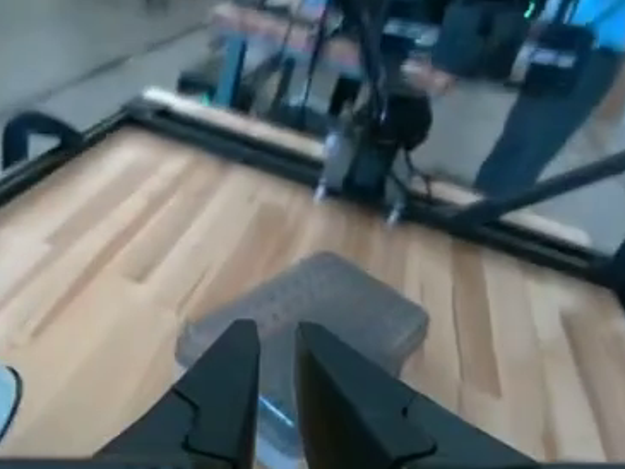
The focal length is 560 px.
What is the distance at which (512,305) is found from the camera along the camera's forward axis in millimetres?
678

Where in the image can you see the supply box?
(324,312)

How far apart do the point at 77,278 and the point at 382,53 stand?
0.371 metres

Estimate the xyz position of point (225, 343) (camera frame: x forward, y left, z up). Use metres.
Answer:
(0.093, 0.015, -0.019)

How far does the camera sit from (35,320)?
0.440m

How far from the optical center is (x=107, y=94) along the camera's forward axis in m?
2.357

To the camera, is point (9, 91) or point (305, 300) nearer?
point (305, 300)

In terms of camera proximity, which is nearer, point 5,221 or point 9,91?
point 5,221

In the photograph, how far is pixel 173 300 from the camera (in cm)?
51.4

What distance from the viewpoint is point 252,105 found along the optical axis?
1.680 meters

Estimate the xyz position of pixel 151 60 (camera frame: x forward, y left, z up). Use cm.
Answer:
(278.1, 82.6, 89.0)

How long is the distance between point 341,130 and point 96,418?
0.520 metres

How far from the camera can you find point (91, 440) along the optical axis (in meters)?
0.367

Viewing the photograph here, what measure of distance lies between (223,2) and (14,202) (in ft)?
3.623

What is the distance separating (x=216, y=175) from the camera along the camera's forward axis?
29.13 inches

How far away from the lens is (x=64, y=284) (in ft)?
1.592

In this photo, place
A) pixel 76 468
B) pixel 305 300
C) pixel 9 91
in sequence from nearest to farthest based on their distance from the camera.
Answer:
pixel 76 468 < pixel 305 300 < pixel 9 91

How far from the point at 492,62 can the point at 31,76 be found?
92.78 inches
